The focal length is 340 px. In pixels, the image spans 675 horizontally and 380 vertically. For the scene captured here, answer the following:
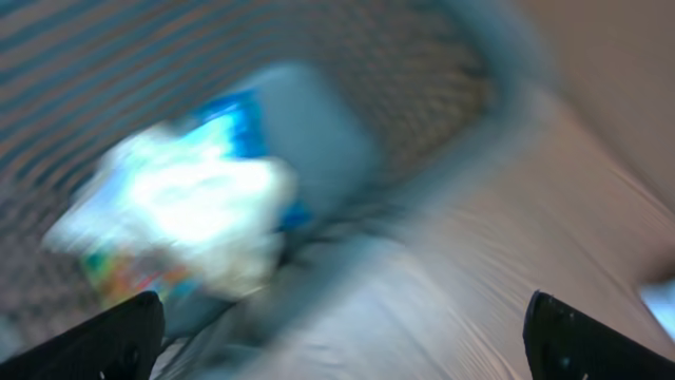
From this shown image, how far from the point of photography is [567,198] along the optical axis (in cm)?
52.7

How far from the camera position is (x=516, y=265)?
1.613 ft

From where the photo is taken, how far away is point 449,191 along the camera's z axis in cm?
50.4

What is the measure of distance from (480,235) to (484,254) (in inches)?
1.08

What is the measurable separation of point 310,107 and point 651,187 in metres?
0.56

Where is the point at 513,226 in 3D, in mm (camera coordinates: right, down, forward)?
(256, 51, 504)

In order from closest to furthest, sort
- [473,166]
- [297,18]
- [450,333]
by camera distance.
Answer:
[297,18] → [450,333] → [473,166]

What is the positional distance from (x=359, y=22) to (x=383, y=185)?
218mm

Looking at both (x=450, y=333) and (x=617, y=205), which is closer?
(x=450, y=333)

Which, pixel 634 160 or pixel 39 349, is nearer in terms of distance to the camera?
pixel 39 349

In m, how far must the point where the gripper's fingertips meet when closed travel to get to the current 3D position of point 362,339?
0.38

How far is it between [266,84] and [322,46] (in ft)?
0.31

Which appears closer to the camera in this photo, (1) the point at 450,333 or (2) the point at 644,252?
(1) the point at 450,333

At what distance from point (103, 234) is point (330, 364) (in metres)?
0.31

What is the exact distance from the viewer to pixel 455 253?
48.3cm

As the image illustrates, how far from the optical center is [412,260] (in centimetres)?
47.3

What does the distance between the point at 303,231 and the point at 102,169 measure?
0.25 meters

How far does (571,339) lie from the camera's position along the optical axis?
0.07m

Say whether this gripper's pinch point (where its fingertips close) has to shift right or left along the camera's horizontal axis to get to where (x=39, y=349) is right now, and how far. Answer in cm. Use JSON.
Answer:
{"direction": "left", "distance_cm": 5.5}

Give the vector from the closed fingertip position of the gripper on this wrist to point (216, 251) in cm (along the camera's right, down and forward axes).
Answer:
(-13.9, 3.4, 29.4)

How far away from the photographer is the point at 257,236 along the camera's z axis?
405 mm

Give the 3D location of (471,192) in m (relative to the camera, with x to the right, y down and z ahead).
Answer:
(0.196, 0.001, 0.508)

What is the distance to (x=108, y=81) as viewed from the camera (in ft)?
1.08

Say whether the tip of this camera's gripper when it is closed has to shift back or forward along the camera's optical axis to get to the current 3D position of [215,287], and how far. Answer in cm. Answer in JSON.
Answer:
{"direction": "forward", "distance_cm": 29.0}

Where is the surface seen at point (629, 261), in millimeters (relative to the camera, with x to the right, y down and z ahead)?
(441, 106, 517)

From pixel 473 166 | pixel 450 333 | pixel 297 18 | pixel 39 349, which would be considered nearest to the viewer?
pixel 39 349

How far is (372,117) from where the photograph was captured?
50.6 cm
